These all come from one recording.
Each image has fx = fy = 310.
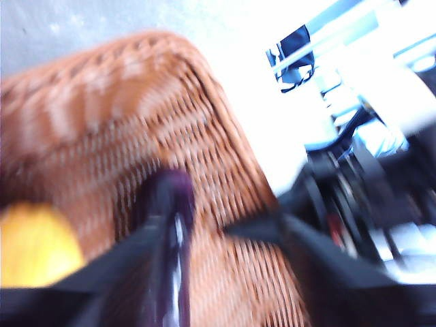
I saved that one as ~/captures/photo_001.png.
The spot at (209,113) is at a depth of 26.0 cm.
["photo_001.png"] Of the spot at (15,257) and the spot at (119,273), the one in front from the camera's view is the spot at (119,273).
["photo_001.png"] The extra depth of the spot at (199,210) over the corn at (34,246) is 8.8 cm.
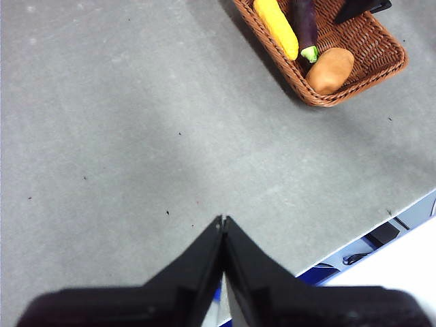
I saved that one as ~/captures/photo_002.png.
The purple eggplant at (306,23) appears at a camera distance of 50.0 cm.
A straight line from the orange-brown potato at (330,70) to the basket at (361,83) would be 5.4 cm long.
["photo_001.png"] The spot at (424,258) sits 22.1 cm from the camera.
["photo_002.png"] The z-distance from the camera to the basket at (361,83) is 42.9 cm.
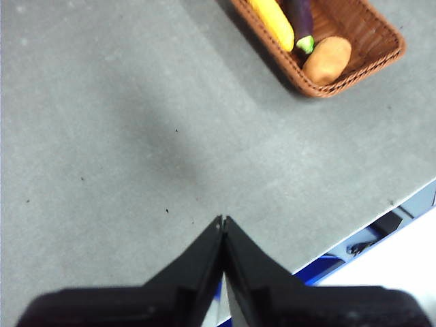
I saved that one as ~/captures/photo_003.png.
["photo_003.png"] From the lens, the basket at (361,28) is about 50.3 cm away.
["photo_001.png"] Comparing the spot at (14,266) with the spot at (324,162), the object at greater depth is the spot at (324,162).
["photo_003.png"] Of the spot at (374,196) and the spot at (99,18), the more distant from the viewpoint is the spot at (99,18).
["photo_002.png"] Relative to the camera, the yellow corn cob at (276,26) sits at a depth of 49.1 cm.
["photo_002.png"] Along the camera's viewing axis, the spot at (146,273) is 38.9 cm out.
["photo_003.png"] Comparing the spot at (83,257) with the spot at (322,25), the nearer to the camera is the spot at (83,257).
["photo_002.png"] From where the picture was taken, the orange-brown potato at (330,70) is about 46.3 cm away.
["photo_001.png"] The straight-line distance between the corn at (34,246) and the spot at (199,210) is 12.4 cm.
